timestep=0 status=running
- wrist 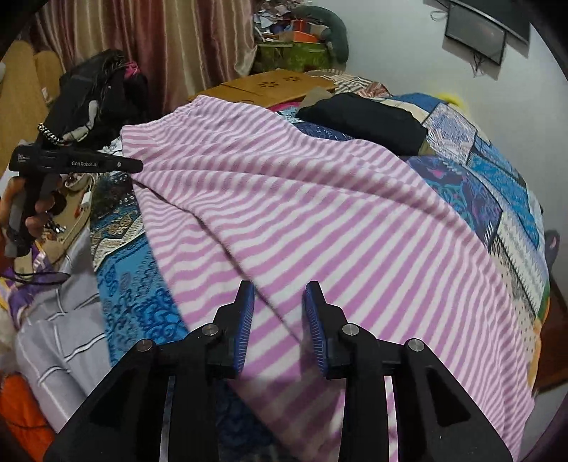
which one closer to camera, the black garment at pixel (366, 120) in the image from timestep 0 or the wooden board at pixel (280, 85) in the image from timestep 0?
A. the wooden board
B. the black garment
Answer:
B
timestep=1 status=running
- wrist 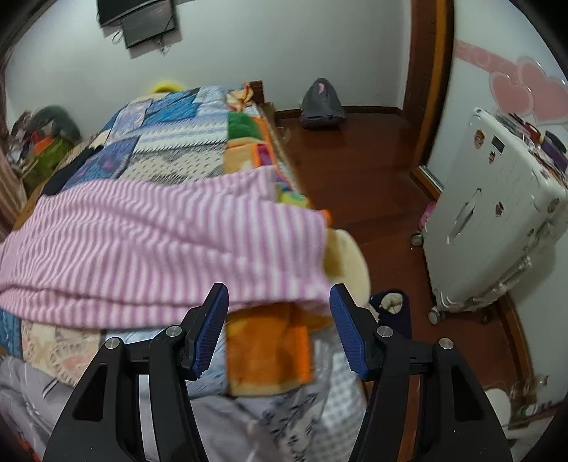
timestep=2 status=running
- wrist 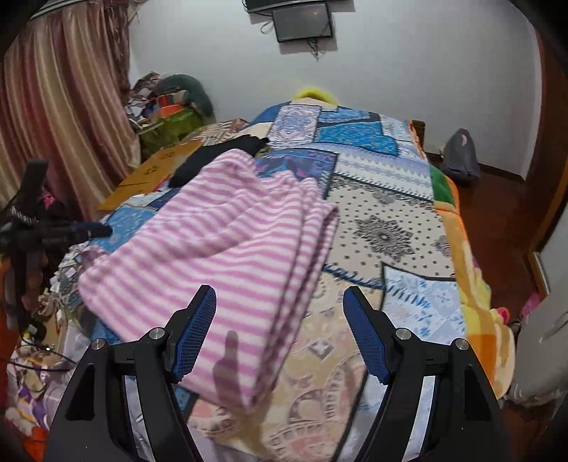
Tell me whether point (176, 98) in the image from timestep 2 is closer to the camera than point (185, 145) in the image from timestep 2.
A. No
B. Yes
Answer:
A
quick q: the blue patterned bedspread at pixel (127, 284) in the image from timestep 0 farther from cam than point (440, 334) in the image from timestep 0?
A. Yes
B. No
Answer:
A
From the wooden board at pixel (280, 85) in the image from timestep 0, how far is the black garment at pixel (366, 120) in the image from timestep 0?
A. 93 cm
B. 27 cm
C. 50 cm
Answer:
C
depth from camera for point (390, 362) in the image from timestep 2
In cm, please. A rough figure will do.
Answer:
6 cm
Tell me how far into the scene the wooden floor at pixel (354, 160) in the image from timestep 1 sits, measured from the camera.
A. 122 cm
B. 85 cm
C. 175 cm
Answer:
A
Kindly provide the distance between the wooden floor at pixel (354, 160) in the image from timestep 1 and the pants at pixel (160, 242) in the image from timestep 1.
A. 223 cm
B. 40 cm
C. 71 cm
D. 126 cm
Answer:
D
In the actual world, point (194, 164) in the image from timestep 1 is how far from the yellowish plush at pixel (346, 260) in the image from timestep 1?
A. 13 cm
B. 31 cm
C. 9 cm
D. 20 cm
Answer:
B
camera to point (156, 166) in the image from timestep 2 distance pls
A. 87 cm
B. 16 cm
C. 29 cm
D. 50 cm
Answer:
A
